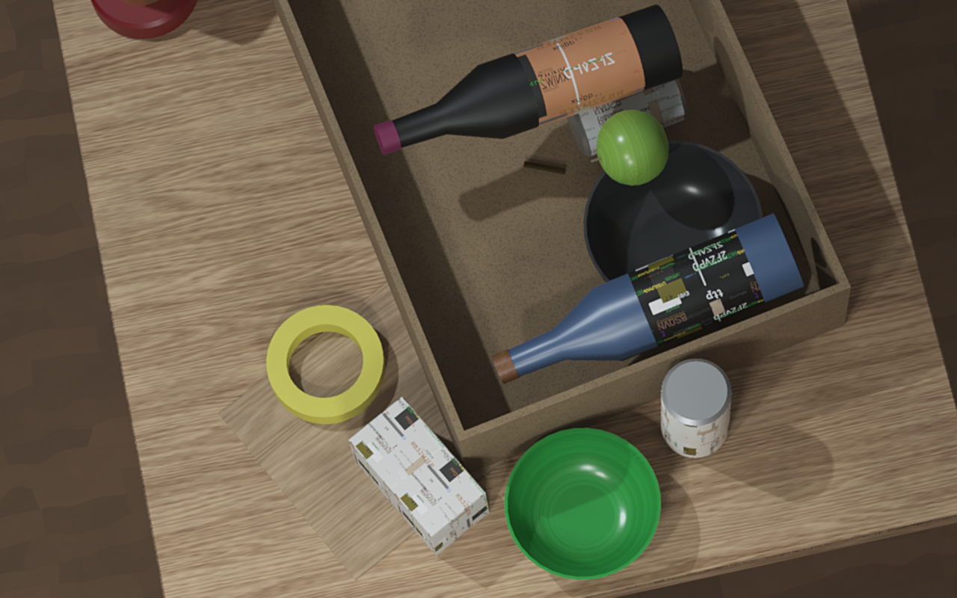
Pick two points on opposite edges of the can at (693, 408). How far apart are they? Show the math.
Physical span ≈ 6.5 cm
Endpoints: (661, 408), (730, 408)
Span in the image = 730 − 661 = 69 px
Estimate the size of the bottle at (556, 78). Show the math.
Physical span ≈ 30.4 cm
Endpoints: (377, 140), (675, 38)
Span in the image = √((675 − 377)² + (140 − 38)²) = 315 px
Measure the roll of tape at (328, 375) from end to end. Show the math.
Physical span ≈ 12.0 cm
Endpoints: (311, 307), (340, 421)
Span in the image = √((340 − 311)² + (421 − 307)²) = 118 px
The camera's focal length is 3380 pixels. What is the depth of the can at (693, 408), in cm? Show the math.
Distance = focal length × physical span ÷ span in the image = 3380 × 6.5 ÷ 69 = 318.4 cm
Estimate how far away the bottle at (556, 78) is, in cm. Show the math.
Distance = focal length × physical span ÷ span in the image = 3380 × 30.4 ÷ 315 = 326.2 cm
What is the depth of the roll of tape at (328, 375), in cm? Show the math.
Distance = focal length × physical span ÷ span in the image = 3380 × 12.0 ÷ 118 = 343.7 cm
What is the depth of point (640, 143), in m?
3.247
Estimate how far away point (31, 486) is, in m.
4.217
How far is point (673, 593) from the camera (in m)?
4.135
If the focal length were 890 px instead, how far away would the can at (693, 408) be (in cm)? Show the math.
Distance = focal length × physical span ÷ span in the image = 890 × 6.5 ÷ 69 = 83.8 cm
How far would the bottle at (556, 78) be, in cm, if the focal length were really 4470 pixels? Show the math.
Distance = focal length × physical span ÷ span in the image = 4470 × 30.4 ÷ 315 = 431.4 cm
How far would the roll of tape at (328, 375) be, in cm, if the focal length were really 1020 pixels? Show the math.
Distance = focal length × physical span ÷ span in the image = 1020 × 12.0 ÷ 118 = 103.7 cm
